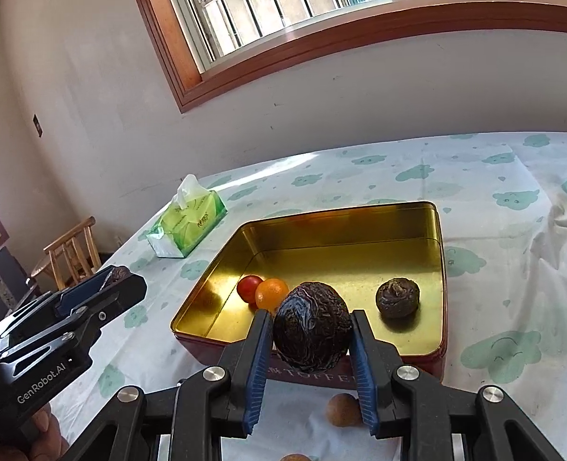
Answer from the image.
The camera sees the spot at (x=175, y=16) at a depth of 78.3 cm.
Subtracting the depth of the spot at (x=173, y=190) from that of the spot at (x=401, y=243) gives -92.9 cm.
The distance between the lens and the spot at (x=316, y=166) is 59.2 cm.
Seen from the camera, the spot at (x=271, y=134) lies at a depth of 83.1 cm.
